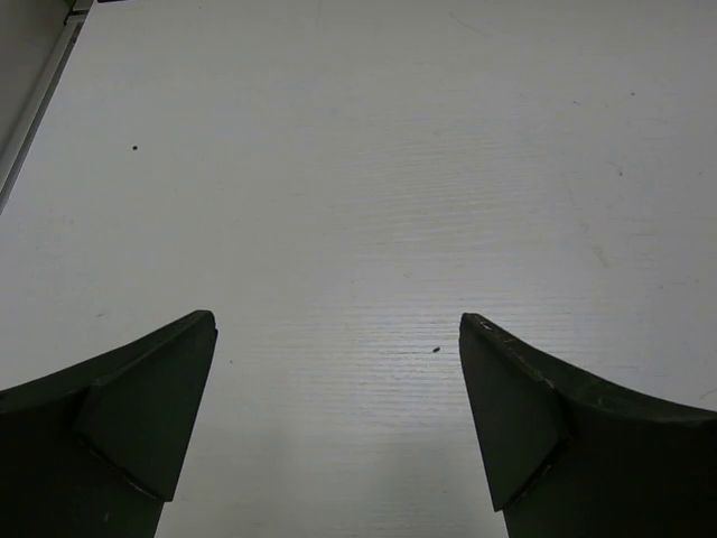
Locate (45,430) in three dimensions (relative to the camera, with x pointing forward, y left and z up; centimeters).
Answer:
(7.0, 4.9, -2.5)

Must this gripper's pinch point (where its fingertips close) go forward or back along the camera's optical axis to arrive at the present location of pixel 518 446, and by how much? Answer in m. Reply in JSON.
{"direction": "back", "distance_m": 0.053}

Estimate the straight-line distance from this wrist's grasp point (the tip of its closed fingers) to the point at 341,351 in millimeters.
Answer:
79

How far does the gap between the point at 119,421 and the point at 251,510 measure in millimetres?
129

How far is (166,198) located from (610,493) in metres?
0.281

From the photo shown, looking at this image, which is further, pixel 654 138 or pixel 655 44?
pixel 655 44

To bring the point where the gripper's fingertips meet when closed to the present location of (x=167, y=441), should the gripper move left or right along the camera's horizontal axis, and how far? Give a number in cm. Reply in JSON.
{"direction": "left", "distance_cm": 4.3}

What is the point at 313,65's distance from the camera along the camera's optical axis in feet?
1.066

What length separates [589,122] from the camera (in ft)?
0.902

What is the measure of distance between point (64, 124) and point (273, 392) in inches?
10.51

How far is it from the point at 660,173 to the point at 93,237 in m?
0.345

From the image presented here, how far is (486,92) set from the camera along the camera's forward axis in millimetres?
296

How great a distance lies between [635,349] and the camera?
0.691 feet

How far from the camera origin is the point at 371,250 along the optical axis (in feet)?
0.820

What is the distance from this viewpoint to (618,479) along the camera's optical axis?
6.0 centimetres

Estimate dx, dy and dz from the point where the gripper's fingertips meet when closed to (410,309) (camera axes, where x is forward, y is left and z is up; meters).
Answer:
(0.082, -0.037, -0.002)

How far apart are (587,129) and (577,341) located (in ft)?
0.463

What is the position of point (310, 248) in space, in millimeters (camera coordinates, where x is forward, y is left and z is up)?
(254, 23, 14)

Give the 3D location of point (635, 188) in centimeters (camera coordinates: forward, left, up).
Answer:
(25.0, -16.4, 4.9)

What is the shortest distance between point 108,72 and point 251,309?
9.89 inches

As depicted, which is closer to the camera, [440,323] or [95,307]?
[440,323]

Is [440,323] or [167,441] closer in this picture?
[167,441]

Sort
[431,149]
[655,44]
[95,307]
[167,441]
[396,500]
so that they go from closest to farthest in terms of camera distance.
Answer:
[167,441], [396,500], [95,307], [431,149], [655,44]

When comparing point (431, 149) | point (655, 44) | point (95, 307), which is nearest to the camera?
point (95, 307)

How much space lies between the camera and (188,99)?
1.059 ft

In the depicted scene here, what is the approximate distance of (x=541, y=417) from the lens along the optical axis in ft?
0.276

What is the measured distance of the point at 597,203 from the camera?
0.249 meters
